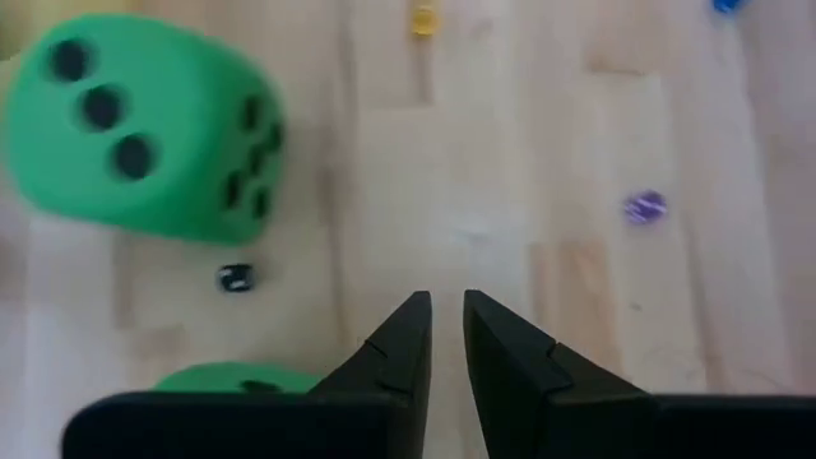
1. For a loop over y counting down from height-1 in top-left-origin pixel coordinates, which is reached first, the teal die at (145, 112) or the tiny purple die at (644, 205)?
the tiny purple die
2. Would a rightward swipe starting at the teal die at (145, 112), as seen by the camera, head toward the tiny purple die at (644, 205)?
yes
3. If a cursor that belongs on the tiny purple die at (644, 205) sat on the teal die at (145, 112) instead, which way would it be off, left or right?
left
